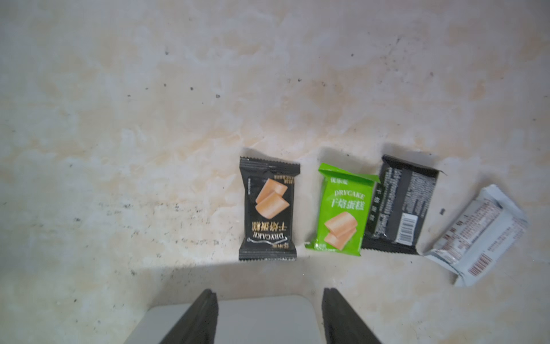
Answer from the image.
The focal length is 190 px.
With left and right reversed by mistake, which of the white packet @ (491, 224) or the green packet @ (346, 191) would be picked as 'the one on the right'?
the green packet
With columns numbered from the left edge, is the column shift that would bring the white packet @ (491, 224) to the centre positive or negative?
negative
